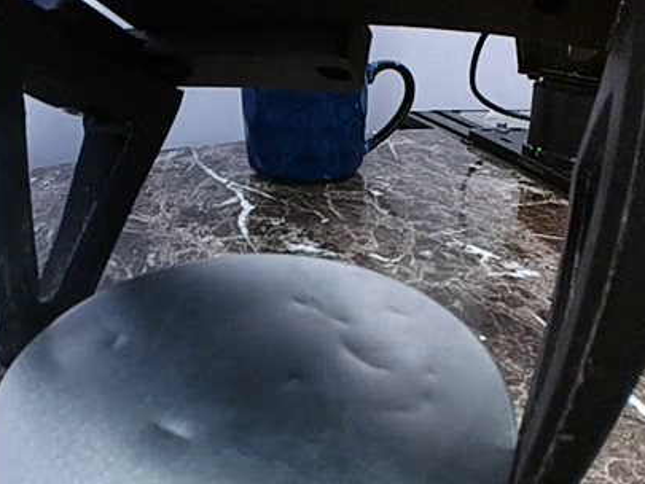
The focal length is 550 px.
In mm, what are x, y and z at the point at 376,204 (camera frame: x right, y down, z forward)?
(33, -23, 335)

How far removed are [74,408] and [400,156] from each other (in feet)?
1.265

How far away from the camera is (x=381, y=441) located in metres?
0.071

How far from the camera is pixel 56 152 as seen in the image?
486mm

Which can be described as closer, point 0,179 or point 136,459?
point 136,459

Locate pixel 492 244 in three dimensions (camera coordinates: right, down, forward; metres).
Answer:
(0.093, 0.000, 0.289)

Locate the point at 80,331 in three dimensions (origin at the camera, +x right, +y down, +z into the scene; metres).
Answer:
(-0.042, 0.015, 0.088)

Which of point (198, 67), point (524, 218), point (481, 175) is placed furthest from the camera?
point (481, 175)

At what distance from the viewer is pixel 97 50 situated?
0.108 meters

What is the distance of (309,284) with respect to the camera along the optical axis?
100 millimetres

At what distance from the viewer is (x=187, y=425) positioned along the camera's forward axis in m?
0.071

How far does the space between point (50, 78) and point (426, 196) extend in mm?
282

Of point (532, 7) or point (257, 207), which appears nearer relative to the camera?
point (532, 7)

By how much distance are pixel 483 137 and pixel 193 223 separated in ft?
0.926

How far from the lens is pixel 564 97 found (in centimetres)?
37.9

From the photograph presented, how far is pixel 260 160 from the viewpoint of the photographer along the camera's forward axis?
14.70 inches

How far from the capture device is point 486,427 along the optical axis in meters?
0.073

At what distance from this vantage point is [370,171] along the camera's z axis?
0.393 m

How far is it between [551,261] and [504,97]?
1.443ft

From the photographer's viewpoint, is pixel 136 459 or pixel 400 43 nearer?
pixel 136 459

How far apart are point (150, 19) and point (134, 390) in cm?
8.3

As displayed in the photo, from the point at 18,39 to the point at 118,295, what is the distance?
0.176 feet

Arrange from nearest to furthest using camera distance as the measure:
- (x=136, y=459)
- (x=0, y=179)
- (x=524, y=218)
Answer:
1. (x=136, y=459)
2. (x=0, y=179)
3. (x=524, y=218)
